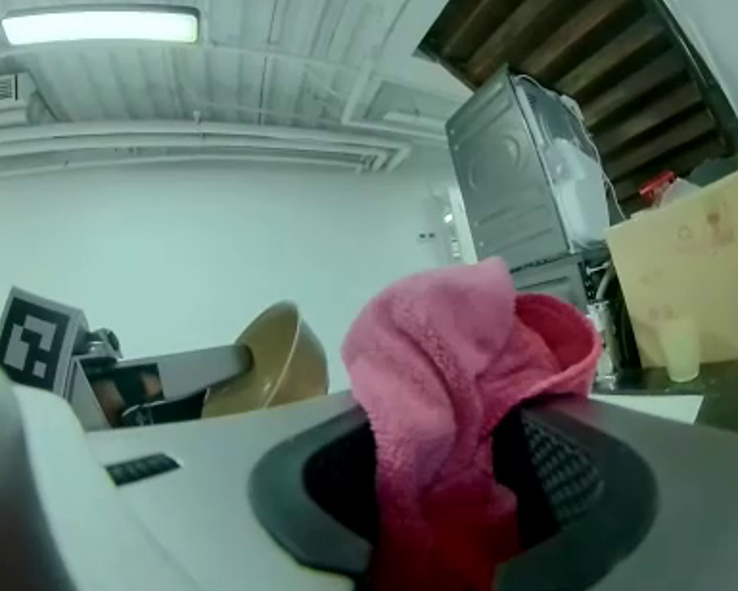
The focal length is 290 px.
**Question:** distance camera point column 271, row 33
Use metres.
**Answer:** 1.437

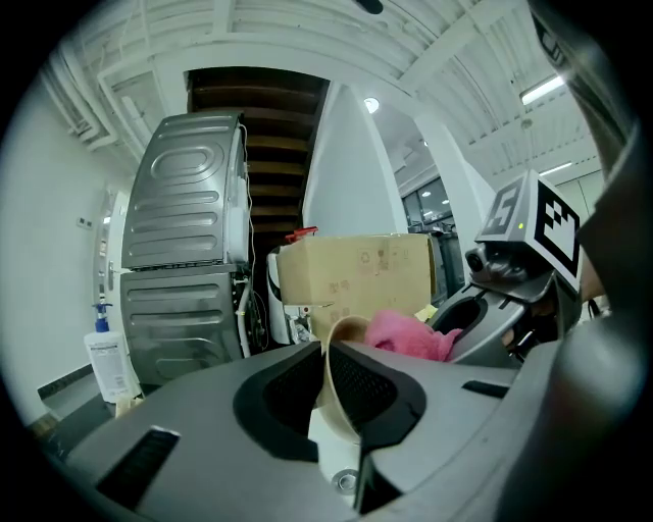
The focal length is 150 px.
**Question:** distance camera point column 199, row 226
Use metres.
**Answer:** 0.471

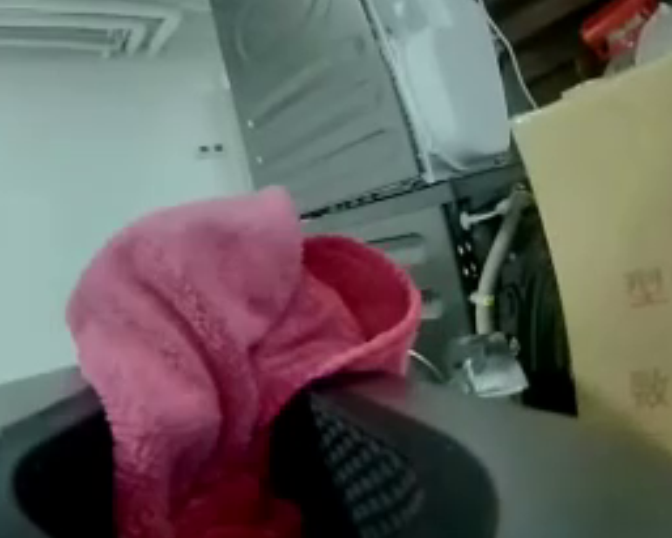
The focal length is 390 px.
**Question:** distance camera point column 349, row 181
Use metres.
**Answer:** 0.735

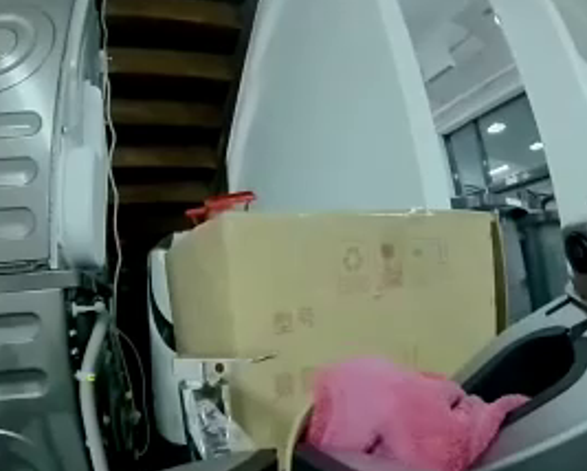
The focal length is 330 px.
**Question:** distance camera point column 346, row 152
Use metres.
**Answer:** 1.110

